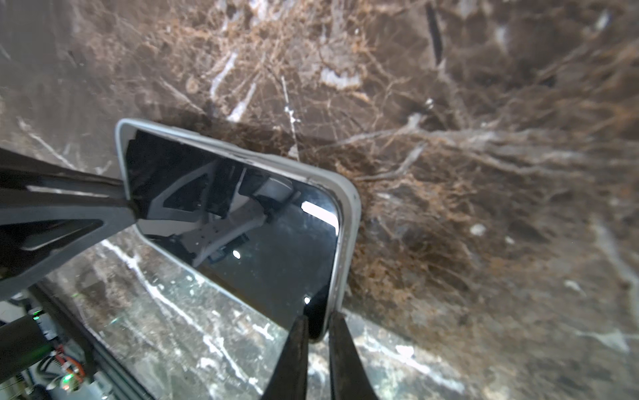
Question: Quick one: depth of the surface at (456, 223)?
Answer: Approximately 7.7 cm

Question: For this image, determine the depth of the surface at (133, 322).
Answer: Approximately 21.9 cm

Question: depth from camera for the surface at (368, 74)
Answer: Approximately 7.8 cm

